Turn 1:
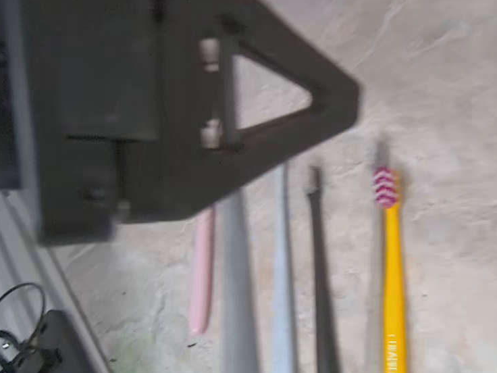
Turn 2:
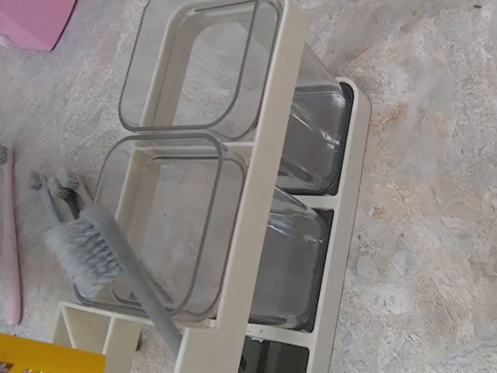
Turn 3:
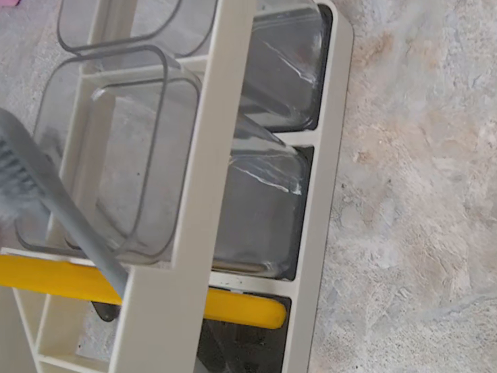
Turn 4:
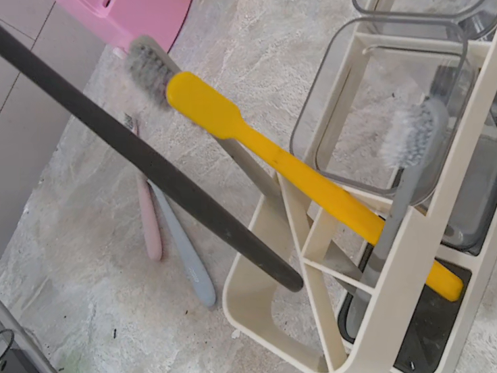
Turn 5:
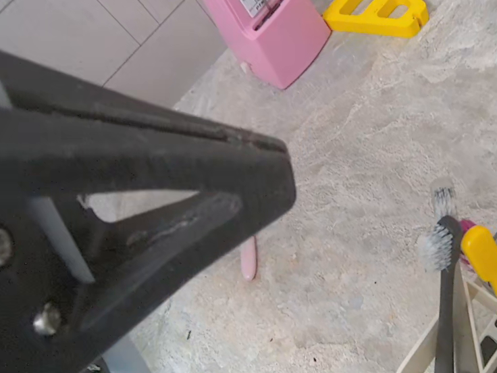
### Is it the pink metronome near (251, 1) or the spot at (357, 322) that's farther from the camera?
The pink metronome near (251, 1).

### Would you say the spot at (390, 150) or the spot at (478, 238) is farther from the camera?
The spot at (390, 150).

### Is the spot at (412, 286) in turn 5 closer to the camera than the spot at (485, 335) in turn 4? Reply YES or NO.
NO.

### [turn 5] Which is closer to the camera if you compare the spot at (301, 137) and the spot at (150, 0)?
The spot at (301, 137).

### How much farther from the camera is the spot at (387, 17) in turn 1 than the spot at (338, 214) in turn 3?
3.3 in.

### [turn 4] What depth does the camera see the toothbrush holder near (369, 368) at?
Roughly 6.8 in.

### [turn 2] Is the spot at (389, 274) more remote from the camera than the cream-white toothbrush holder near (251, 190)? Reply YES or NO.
YES.

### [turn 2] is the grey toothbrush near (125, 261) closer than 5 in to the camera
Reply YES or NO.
NO.

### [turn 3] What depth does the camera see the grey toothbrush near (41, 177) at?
Roughly 5.9 in.

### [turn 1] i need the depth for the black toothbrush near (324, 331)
Roughly 11.0 in.

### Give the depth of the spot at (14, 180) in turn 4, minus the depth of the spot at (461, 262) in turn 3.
21.9 in.

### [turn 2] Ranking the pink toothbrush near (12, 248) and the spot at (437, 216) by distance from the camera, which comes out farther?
The pink toothbrush near (12, 248).

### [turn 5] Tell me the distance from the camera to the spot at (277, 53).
Roughly 21.5 in.

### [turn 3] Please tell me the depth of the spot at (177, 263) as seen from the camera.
Roughly 6.8 in.

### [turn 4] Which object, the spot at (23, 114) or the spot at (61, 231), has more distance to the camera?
The spot at (23, 114).

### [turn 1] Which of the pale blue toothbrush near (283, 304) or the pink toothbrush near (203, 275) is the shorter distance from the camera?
The pale blue toothbrush.

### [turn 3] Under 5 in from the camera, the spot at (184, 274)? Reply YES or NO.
NO.

